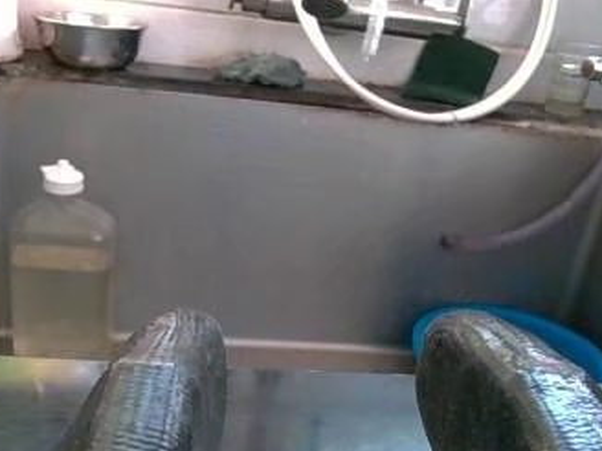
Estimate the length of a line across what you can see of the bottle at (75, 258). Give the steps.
Real span ≈ 7.3 cm
Opposite edges: (11, 258), (112, 258)
Span in the image = 112 − 11 = 101 px
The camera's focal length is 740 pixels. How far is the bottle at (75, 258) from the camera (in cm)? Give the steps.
Depth = focal length × real span ÷ span in the image = 740 × 7.3 ÷ 101 = 53.5 cm
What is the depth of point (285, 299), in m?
0.637
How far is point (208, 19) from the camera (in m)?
0.600
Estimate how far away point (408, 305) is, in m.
0.655
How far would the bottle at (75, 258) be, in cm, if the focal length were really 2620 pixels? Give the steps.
Depth = focal length × real span ÷ span in the image = 2620 × 7.3 ÷ 101 = 189.4 cm
